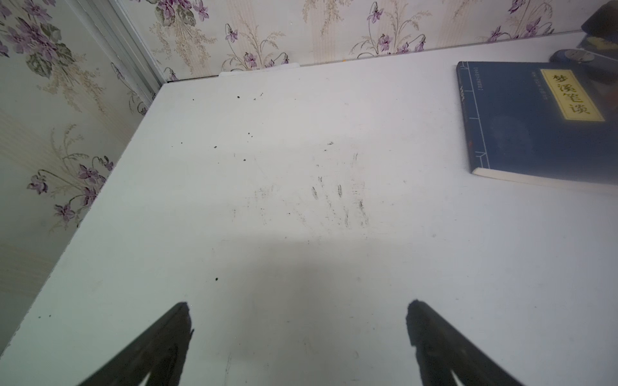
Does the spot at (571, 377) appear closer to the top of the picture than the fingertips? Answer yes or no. No.
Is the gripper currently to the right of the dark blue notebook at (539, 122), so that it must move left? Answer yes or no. No.
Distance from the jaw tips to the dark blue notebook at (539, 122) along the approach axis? 16.3 centimetres in the pointing direction.
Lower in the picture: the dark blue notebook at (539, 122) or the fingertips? The fingertips are lower in the picture.
